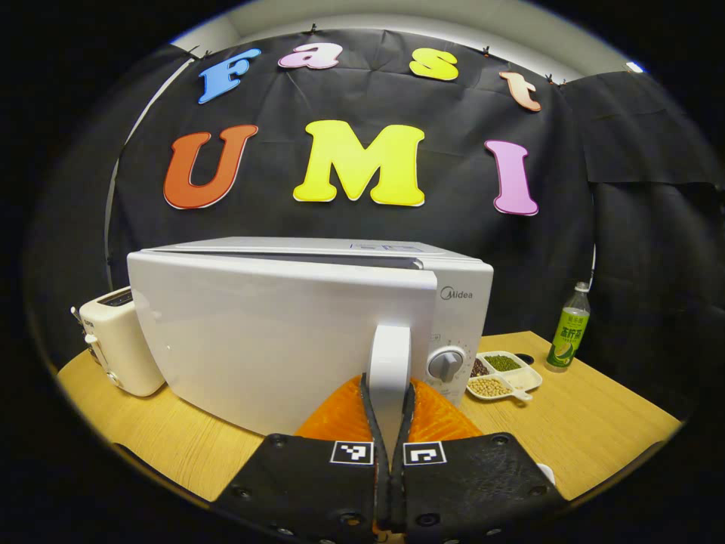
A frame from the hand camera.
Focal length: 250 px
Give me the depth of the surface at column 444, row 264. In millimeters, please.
Maybe 195 millimeters.

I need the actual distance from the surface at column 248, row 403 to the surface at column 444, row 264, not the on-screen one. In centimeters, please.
My estimate is 22.9 centimeters.

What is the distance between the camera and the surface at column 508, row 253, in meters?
The surface at column 508, row 253 sits about 0.592 meters away.

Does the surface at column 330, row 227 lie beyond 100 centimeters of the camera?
no

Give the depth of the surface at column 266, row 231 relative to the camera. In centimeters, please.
Looks like 56.5 centimeters.

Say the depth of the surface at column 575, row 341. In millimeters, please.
Maybe 297 millimeters.

